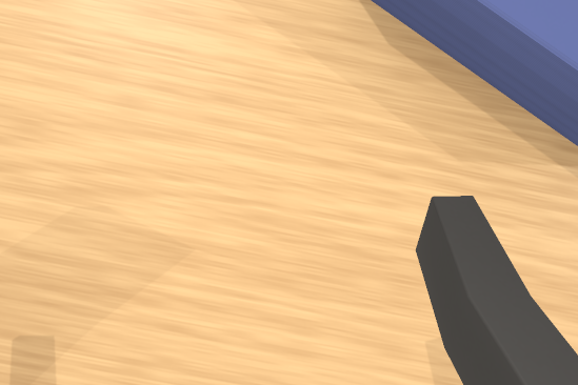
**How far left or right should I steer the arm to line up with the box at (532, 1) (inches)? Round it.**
right 3

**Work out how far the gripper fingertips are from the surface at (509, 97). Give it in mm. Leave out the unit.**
95

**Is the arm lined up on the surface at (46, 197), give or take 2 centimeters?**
no

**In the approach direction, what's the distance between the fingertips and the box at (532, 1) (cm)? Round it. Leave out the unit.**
4

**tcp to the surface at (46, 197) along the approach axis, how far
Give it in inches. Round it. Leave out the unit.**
1

